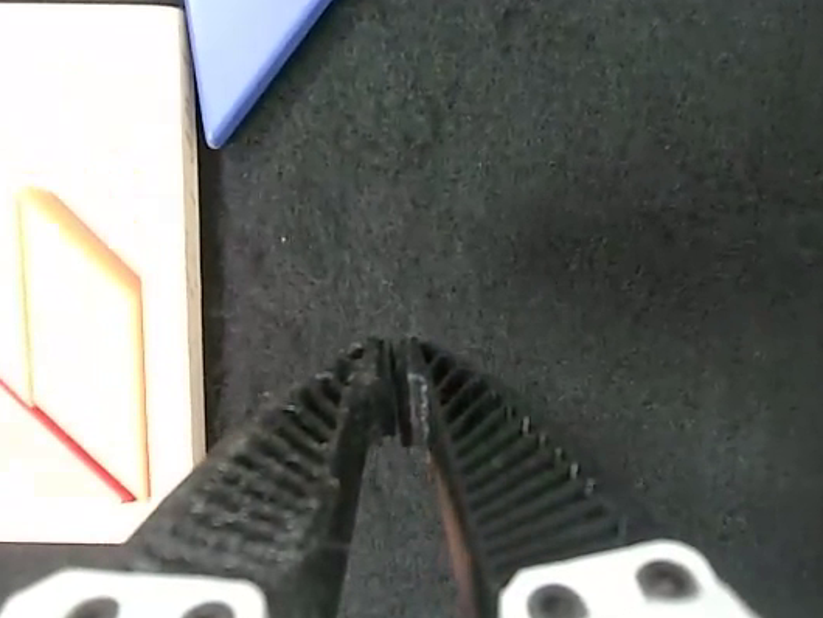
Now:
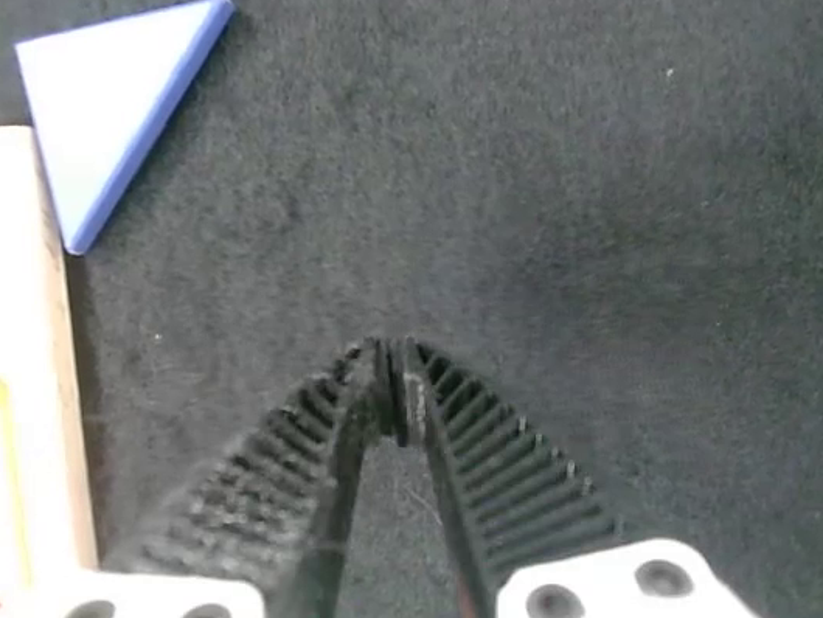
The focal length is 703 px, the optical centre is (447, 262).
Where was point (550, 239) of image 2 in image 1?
[691, 189]
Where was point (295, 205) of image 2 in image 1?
[439, 123]
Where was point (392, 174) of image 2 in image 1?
[539, 103]
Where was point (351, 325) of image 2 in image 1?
[478, 252]
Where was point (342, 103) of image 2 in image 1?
[498, 22]
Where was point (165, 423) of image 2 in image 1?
[283, 324]
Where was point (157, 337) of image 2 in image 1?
[283, 240]
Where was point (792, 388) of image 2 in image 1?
out of view
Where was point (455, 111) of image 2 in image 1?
[614, 44]
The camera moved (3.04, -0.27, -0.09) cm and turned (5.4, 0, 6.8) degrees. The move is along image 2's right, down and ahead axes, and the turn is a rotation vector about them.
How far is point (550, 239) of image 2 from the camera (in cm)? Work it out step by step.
Match in image 1: (691, 189)
Lens distortion: small
With the camera's turn undone = (691, 189) rotated by (-5.4, 0, -6.8) degrees = (683, 227)
Shift in x = 683 − 550 = 133 px
Pixels from centre = 683 − 447 = 236 px
Depth = (focal length × move right − pixels from centre × move ahead) ÷ shift = (703 × 3.04 − 236 × (-0.09)) ÷ 133 = (2137.12 − (-21.24)) ÷ 133 = 2158.36 ÷ 133 = 16.2 cm
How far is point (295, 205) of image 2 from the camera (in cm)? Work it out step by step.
Match in image 1: (439, 123)
Lens distortion: small
With the camera's turn undone = (439, 123) rotated by (-5.4, 0, -6.8) degrees = (427, 193)
Shift in x = 427 − 295 = 132 px
Pixels from centre = 427 − 447 = -20 px
Depth = (focal length × move right − pixels from centre × move ahead) ÷ shift = (703 × 3.04 − (-20) × (-0.09)) ÷ 132 = (2137.12 − 1.8) ÷ 132 = 2135.32 ÷ 132 = 16.2 cm
